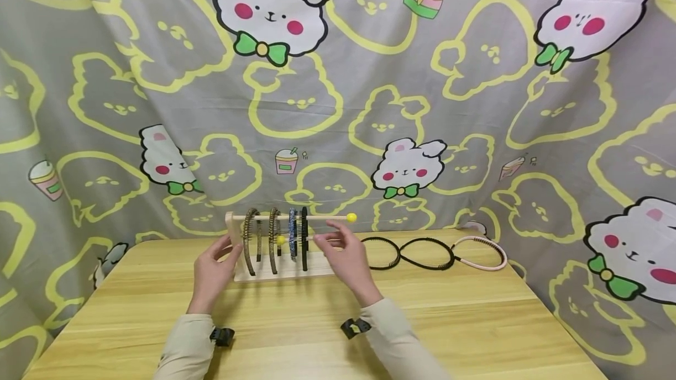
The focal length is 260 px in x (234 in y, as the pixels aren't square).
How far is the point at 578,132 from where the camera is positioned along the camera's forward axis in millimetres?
499

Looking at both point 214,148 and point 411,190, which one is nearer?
point 214,148

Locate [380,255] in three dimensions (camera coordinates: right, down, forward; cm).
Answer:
(11.6, 19.6, 68.7)

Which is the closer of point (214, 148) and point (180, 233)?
point (214, 148)

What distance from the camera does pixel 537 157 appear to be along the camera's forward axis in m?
0.569

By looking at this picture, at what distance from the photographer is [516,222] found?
25.50 inches

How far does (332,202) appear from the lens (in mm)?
713

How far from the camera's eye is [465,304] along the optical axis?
562mm

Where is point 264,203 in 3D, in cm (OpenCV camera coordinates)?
(-19.5, 4.0, 68.4)

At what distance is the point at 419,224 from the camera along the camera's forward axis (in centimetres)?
76.6

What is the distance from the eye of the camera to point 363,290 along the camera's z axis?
40.5cm

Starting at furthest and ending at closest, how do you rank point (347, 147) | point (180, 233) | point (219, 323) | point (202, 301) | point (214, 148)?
point (180, 233)
point (347, 147)
point (214, 148)
point (219, 323)
point (202, 301)

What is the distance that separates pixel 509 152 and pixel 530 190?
0.117 metres

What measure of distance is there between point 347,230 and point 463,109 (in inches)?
17.25

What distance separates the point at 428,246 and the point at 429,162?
0.258 meters

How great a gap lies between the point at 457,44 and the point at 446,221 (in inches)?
20.15

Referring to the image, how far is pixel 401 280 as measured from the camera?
2.028 ft

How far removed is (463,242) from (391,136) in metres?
0.397

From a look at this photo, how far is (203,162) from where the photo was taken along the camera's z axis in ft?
1.889

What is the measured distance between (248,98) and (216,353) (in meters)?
0.552

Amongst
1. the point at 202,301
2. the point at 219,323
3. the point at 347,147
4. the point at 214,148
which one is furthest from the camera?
the point at 347,147

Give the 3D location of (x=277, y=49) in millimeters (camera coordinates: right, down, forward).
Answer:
(-118, -305, 512)

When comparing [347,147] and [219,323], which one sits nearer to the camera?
[219,323]
